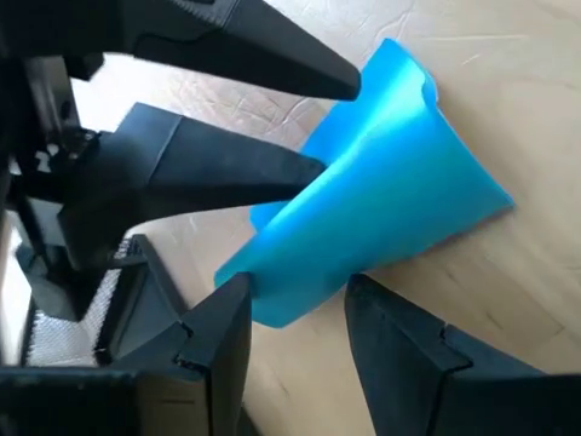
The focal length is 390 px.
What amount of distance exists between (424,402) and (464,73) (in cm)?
8.4

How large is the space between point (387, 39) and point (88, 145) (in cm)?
9.7

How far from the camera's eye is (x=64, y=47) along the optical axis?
0.09 metres

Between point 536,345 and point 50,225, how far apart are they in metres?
0.14

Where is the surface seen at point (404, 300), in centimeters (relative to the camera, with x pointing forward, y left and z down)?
(8.4, -2.4, 1.8)

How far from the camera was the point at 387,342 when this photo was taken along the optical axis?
0.08 meters

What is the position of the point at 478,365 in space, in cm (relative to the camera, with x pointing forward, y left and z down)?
(6.0, -2.8, 2.2)

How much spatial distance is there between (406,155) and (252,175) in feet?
0.15

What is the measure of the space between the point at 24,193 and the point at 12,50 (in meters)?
0.04

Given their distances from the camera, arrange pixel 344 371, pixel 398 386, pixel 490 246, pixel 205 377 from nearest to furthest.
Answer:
1. pixel 205 377
2. pixel 398 386
3. pixel 490 246
4. pixel 344 371

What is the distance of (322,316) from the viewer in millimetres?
140

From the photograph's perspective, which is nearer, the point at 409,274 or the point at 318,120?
the point at 409,274

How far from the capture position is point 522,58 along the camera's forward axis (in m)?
0.10

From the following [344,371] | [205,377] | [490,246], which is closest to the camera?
[205,377]

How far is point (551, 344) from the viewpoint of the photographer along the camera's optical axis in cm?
9.5

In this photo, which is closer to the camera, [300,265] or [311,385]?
[300,265]

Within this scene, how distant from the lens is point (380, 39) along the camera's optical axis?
0.12 meters

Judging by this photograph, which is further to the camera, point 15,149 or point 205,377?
point 15,149

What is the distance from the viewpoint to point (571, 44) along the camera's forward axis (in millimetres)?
93

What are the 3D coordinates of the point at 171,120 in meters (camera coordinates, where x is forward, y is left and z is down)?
(0.127, 0.039, -0.032)

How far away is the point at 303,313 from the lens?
0.12 metres

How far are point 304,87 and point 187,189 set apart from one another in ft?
0.14

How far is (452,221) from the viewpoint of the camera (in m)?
0.10
